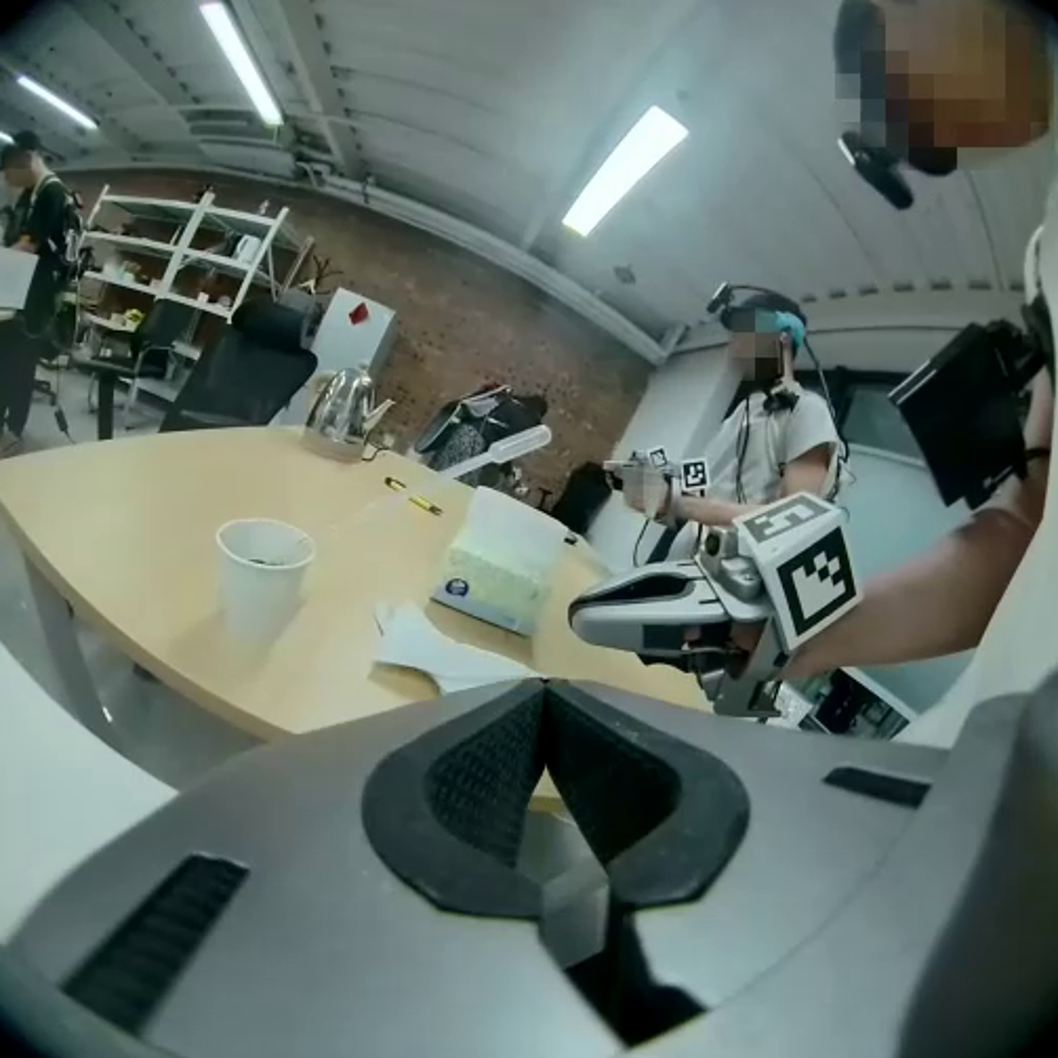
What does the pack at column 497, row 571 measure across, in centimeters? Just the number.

12.3

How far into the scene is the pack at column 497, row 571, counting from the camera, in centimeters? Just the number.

37.3

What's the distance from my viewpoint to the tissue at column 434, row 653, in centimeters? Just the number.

27.6

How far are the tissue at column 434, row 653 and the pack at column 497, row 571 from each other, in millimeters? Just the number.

126

